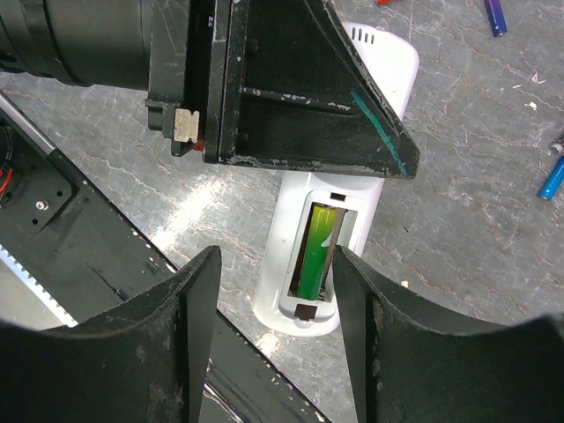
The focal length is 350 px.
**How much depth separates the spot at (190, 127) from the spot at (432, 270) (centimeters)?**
22.9

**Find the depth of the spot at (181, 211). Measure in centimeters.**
34.9

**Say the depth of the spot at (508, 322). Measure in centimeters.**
32.4

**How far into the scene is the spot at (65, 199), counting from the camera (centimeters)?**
34.9

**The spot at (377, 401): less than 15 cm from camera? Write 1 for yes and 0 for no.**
1

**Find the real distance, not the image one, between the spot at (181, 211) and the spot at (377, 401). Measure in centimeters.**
29.6

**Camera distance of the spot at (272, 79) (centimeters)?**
11.9

